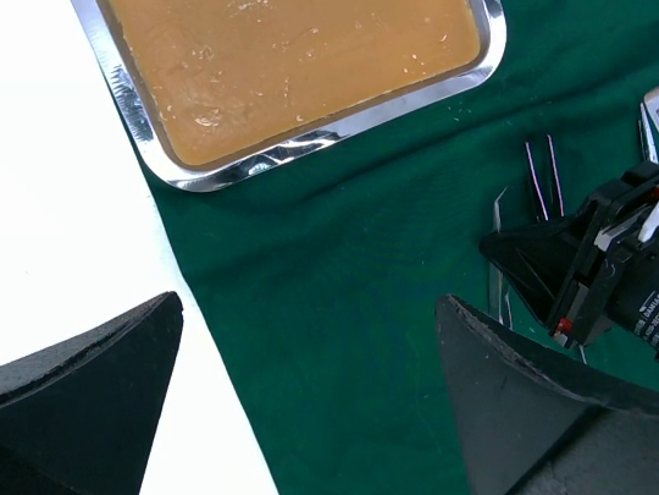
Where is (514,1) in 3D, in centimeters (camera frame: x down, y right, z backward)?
(-17.5, 13.2, -34.0)

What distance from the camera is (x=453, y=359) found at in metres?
0.129

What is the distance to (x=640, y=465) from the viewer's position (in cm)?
5.3

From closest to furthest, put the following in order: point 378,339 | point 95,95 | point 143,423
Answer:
point 143,423 < point 95,95 < point 378,339

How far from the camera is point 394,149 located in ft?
1.088

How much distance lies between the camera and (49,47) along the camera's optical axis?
0.908 feet

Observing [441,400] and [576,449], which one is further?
[441,400]

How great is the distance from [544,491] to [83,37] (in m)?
0.317

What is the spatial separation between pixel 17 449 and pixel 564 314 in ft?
0.897

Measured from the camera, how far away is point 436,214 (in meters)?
0.347

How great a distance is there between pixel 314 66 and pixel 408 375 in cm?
23.3

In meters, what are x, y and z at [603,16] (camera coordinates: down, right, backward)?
(-0.174, 0.207, -0.360)

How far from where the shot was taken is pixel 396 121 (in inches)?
13.02

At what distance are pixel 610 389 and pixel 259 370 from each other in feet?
0.932

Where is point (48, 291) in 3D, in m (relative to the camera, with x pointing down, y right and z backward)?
(0.028, -0.176, -0.297)

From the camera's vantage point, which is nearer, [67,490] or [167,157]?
[67,490]

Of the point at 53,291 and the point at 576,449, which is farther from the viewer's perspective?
the point at 53,291

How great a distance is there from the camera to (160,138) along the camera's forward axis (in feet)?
0.953

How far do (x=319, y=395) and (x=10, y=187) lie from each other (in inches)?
9.55

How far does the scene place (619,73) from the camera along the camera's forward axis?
36.8 centimetres

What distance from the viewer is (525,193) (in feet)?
1.202

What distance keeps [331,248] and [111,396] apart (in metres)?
0.236

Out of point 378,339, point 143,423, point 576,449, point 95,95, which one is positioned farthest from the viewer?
point 378,339
